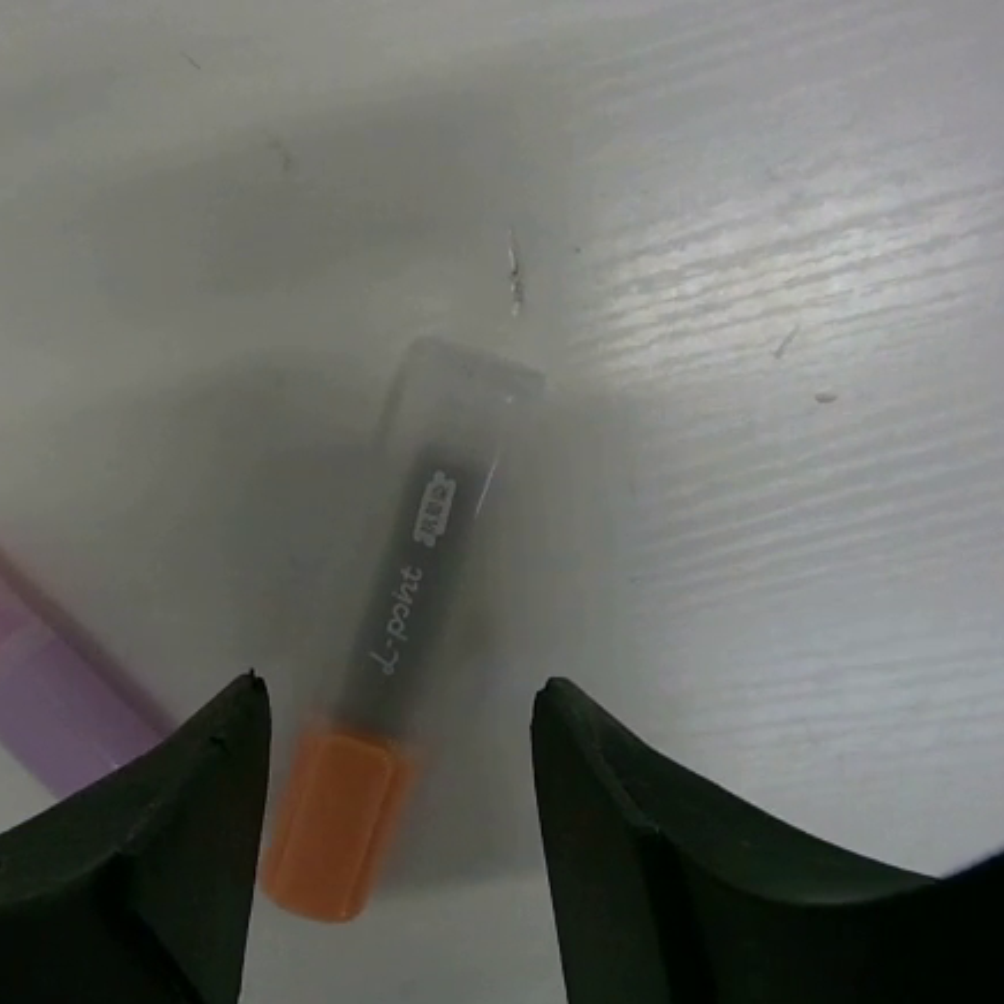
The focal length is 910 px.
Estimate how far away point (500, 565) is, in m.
0.169
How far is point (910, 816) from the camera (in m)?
0.176
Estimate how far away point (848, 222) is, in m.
0.147
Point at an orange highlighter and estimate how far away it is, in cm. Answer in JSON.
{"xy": [459, 401], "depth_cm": 16.1}
